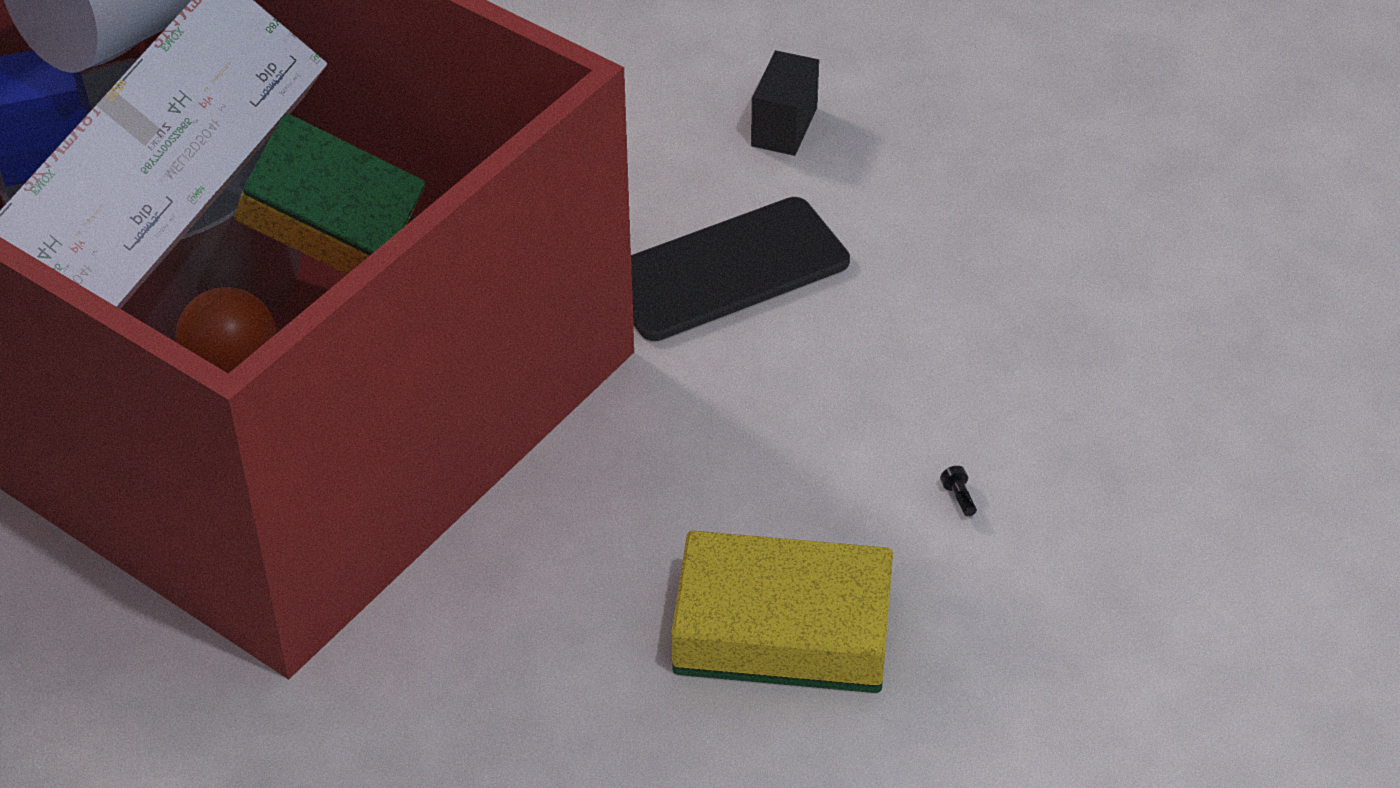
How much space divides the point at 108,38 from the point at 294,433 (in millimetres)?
275

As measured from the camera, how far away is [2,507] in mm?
1398

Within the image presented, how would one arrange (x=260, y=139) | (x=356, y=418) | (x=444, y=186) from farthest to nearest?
1. (x=444, y=186)
2. (x=260, y=139)
3. (x=356, y=418)

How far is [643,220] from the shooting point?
61.27 inches

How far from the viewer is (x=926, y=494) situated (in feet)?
4.598

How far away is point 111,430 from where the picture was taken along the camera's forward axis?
49.60 inches

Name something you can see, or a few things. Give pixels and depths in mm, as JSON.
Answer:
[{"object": "cube", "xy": [35, 112], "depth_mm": 1399}, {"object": "block", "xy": [784, 102], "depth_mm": 1569}]

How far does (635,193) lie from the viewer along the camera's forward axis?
5.162 ft

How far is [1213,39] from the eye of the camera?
167.5 centimetres

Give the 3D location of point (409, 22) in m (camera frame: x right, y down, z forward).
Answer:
(-0.164, -0.209, 1.393)

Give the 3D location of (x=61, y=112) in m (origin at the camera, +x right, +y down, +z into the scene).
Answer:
(-0.362, -0.160, 1.403)

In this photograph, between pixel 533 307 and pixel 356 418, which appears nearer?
pixel 356 418

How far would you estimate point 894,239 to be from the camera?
5.064 ft

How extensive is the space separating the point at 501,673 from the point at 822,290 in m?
0.340

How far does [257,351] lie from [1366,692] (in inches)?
23.80

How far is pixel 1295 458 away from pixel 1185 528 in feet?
0.286

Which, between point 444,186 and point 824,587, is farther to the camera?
point 444,186

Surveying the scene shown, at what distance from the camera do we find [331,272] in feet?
4.992
